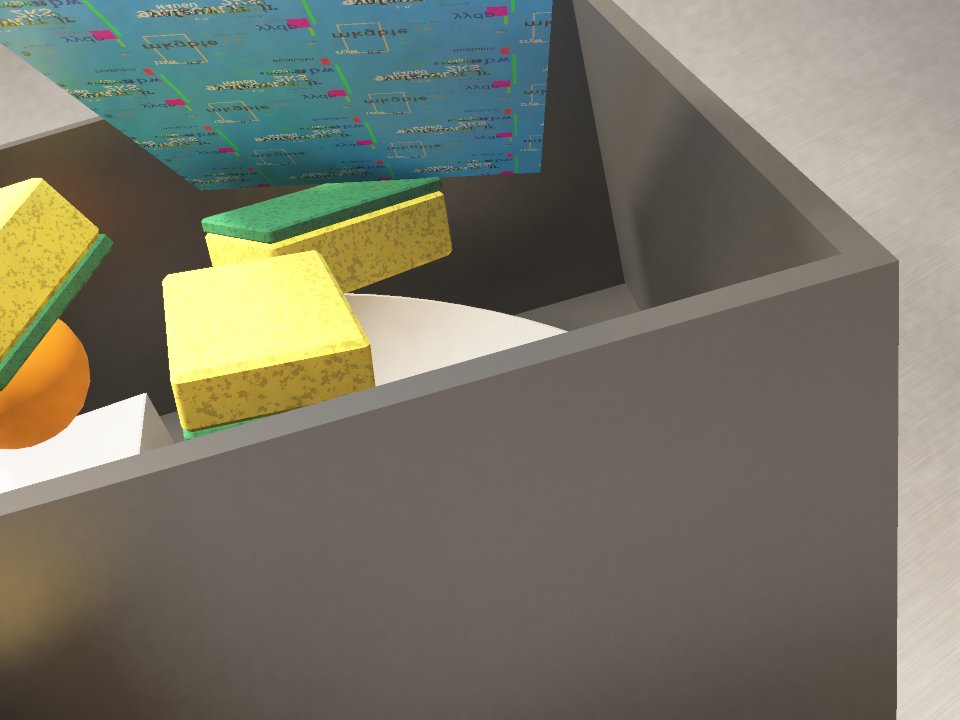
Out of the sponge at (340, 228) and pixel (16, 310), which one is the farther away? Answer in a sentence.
Of the sponge at (340, 228) and pixel (16, 310), the more remote from the camera is the sponge at (340, 228).

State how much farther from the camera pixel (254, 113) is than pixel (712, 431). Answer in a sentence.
How much farther pixel (254, 113) is than pixel (712, 431) from the camera: 0.114 m.

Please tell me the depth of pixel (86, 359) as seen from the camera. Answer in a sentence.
The depth at pixel (86, 359) is 0.428 m.

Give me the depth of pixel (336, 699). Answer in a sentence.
Along the camera's viewing axis, pixel (336, 699) is 0.250 m out.

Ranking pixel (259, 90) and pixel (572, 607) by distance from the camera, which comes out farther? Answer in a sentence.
For pixel (259, 90) versus pixel (572, 607), the deeper object is pixel (259, 90).

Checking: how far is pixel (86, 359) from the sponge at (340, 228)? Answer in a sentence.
The segment joining pixel (86, 359) and the sponge at (340, 228) has a length of 0.138 m.

